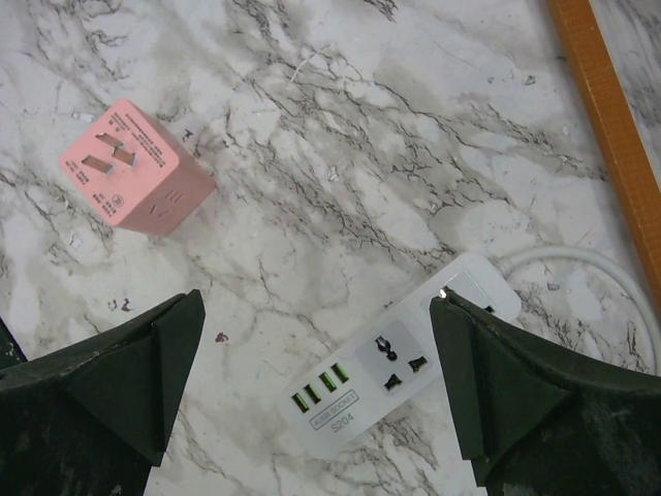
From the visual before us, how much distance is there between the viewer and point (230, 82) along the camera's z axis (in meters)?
0.299

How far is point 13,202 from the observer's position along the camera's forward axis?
1.057 ft

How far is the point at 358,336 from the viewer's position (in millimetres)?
247

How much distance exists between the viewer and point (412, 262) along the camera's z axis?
0.899 ft

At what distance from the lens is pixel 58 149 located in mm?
318

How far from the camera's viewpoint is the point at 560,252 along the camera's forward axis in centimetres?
25.9

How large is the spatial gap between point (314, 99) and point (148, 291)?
0.614ft

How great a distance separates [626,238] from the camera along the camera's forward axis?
25.5 centimetres

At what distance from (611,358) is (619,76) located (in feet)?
0.593

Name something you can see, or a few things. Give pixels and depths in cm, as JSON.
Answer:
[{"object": "white power strip", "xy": [381, 377], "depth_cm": 24.4}, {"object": "pink cube socket", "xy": [130, 171], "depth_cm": 24.3}]

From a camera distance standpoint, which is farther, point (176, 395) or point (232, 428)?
point (232, 428)

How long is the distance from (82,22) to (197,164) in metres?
0.167

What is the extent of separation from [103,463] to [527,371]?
0.091m

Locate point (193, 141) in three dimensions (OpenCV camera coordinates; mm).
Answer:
(-105, -82, 302)

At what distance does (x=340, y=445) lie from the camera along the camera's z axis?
0.804 ft

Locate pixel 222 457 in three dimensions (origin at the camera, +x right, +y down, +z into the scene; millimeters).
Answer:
(-79, 147, 287)

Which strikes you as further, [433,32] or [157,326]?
[433,32]
